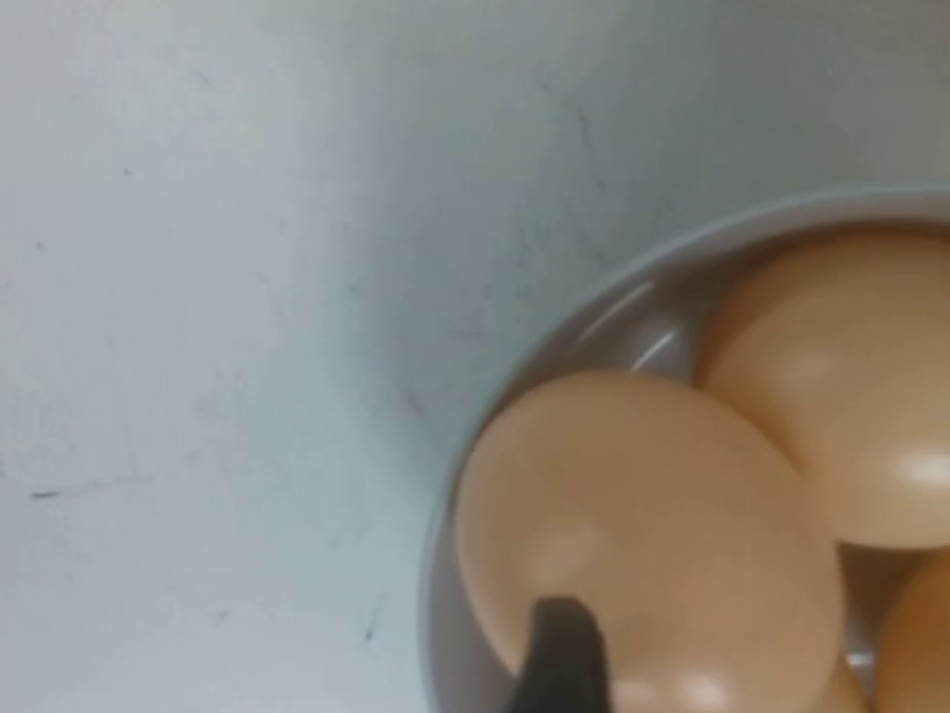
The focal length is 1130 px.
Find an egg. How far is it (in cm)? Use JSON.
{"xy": [902, 362], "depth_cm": 14.3}
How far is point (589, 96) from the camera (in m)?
0.180
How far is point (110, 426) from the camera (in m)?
0.214
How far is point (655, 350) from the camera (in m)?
0.187
